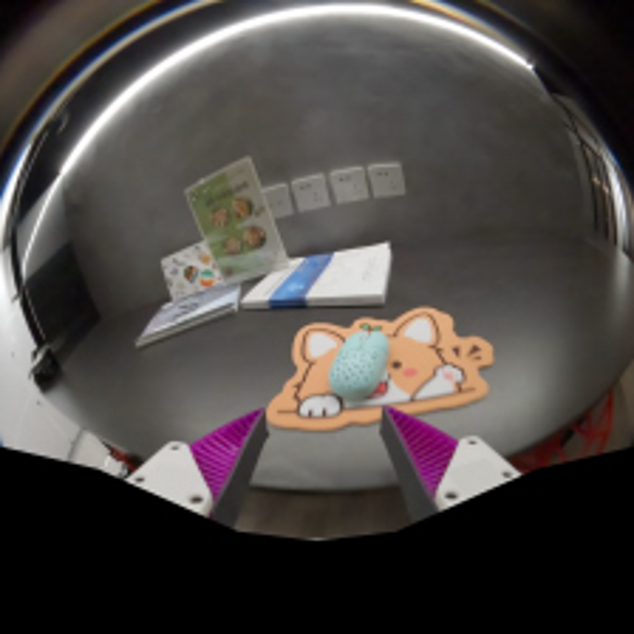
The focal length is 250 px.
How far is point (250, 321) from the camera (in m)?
0.48
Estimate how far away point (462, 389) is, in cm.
23.1
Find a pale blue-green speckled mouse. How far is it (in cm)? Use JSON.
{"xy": [358, 363], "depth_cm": 26.5}
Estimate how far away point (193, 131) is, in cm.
50.7
